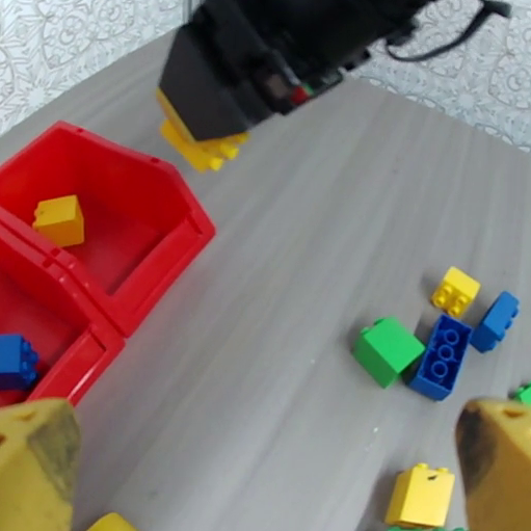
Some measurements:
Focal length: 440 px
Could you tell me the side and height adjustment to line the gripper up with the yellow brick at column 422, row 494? right 4.0 inches, down 6.6 inches
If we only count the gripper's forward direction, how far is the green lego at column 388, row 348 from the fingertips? 6.3 inches
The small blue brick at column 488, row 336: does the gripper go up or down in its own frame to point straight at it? down
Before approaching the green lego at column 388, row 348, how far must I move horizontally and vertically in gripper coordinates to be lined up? right 3.6 inches, down 5.1 inches
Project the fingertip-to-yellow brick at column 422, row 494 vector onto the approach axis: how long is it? 2.2 inches
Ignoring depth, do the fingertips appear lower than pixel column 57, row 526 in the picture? no
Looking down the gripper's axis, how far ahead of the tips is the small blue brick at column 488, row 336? 6.7 inches
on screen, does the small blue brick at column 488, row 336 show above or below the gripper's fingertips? above
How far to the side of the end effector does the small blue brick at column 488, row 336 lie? right 7.3 inches
